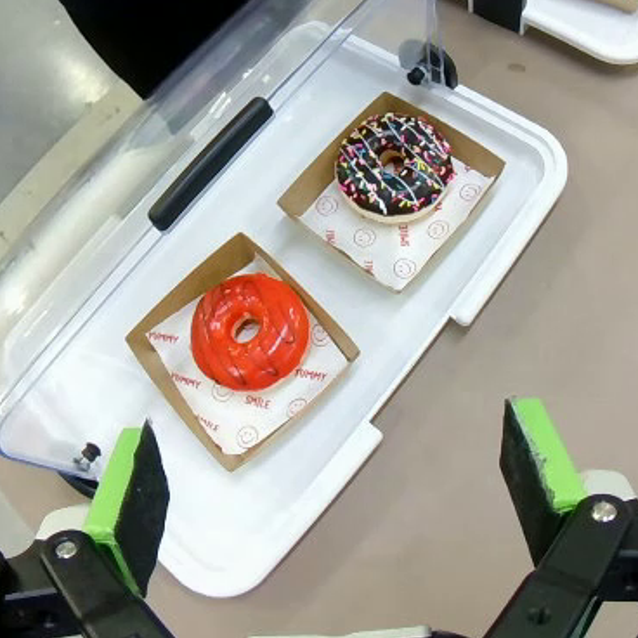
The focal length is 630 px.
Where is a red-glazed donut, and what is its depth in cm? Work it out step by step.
Location: (250, 299)
Edge pixels: (191, 332), (309, 332)
Size in the image = 309 - 191 = 118 px
Real size ≈ 9.0 cm
Distance = focal length * real size / size in the image = 630 * 9.0 / 118 = 48.1 cm
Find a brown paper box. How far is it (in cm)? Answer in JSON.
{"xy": [238, 252], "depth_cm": 50.1}
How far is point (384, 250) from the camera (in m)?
0.494
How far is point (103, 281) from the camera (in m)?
0.333
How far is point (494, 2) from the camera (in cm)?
56.5
